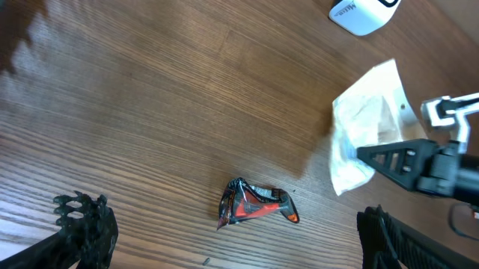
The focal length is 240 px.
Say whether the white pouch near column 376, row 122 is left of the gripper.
Nope

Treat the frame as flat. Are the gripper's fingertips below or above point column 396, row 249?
Above.

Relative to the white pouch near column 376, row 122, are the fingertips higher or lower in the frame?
Lower.

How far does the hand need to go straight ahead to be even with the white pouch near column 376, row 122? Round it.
Approximately 0.25 meters.

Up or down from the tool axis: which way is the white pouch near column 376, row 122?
Down.

